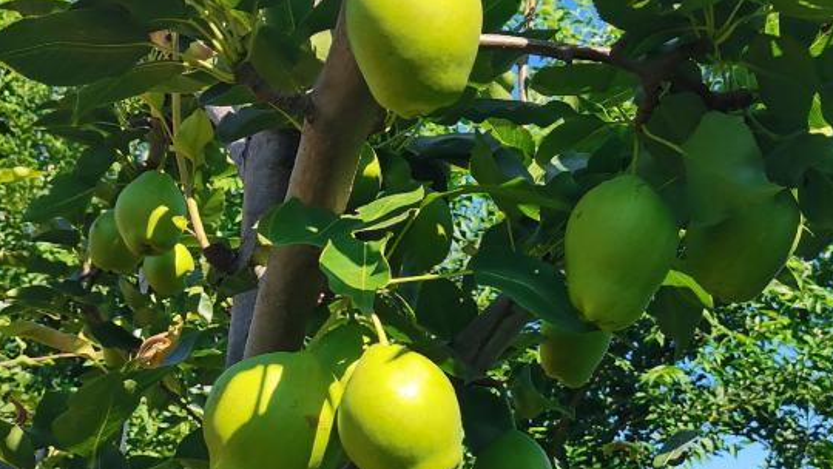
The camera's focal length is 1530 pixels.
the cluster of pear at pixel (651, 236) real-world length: 13.3 cm
